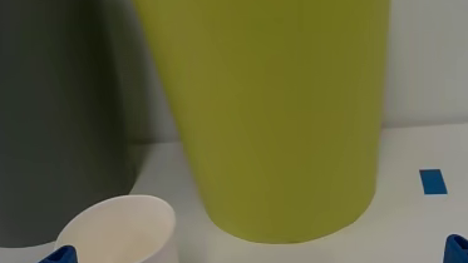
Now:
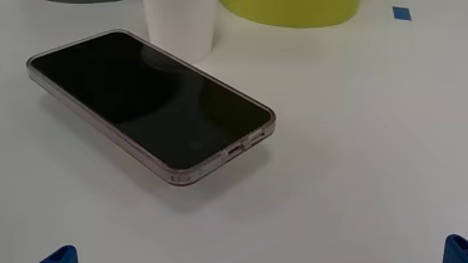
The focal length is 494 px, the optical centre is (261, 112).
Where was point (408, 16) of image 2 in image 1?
[440, 185]
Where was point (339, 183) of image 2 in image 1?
out of view
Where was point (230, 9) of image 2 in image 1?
[217, 222]
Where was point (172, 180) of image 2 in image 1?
out of view
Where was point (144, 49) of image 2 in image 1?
out of view
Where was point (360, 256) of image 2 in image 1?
out of view
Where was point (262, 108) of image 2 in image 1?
out of view
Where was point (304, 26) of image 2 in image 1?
[310, 238]
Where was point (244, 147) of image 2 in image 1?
out of view
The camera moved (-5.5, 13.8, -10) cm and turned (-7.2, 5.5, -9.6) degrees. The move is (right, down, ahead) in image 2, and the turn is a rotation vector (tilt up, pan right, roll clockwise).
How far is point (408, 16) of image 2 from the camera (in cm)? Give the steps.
In image 1: (440, 185)
Lens distortion: small
With the camera's turn undone = (440, 185) rotated by (7.2, -5.5, 9.6) degrees = (377, 145)
Disparity in y = 145 - 16 = 129 px
Pixels from centre = 145 - 112 = 33 px
Depth = (focal length × move down - pixels from centre × move ahead) / disparity = (494 × 13.8 - 33 × (-10)) / 129 = (6817.2 - (-330)) / 129 = 7147.2 / 129 = 55.4 cm
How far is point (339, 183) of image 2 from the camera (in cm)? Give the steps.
In image 1: out of view, so can't triangulate
Depth by eye ≈ 30.3 cm
